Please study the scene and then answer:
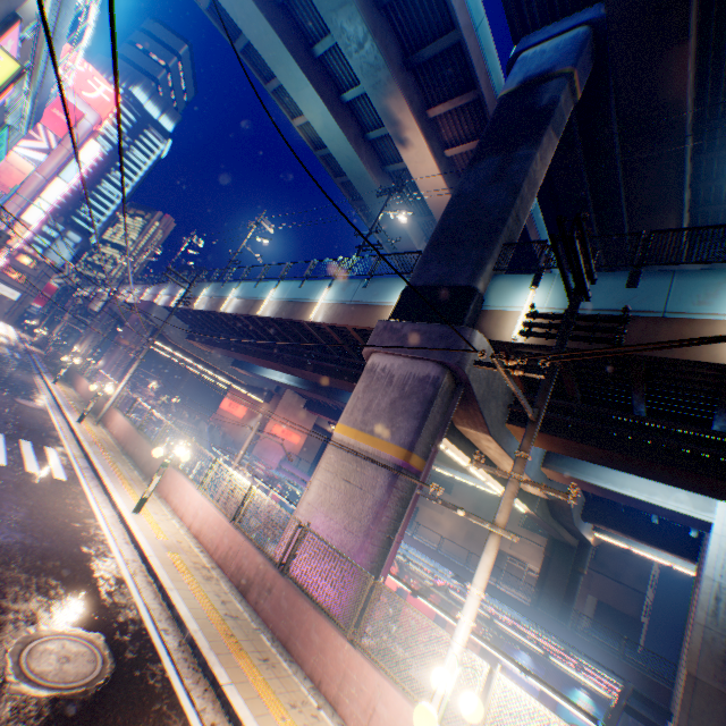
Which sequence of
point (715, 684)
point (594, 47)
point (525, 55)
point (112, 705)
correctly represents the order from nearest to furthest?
point (112, 705), point (715, 684), point (594, 47), point (525, 55)

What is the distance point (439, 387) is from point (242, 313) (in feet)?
52.5

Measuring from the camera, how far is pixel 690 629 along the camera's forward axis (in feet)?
43.5

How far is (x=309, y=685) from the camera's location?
6941mm

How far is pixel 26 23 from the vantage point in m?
11.1

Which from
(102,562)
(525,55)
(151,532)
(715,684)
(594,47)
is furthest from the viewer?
(525,55)

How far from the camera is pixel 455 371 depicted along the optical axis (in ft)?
36.1

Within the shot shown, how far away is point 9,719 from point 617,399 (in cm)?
1426

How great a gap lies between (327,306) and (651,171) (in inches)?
729

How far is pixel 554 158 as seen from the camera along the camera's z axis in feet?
64.6

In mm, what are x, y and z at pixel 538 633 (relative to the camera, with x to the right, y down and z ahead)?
(8698, 13427, 18016)

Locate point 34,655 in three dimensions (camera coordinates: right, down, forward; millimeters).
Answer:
(-4598, 4089, 5082)

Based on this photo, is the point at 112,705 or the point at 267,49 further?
the point at 267,49

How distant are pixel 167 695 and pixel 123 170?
757 cm

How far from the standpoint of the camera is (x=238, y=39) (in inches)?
932

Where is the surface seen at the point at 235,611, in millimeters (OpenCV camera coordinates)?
(-2898, 5654, 8242)

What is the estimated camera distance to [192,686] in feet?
19.2

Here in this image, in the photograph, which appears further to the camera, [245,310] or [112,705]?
[245,310]

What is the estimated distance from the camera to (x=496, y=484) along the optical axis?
723 inches

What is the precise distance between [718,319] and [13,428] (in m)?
22.0

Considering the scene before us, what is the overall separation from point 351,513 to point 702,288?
10.5 m

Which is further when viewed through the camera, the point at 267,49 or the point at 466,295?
the point at 267,49

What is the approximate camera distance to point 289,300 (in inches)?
794
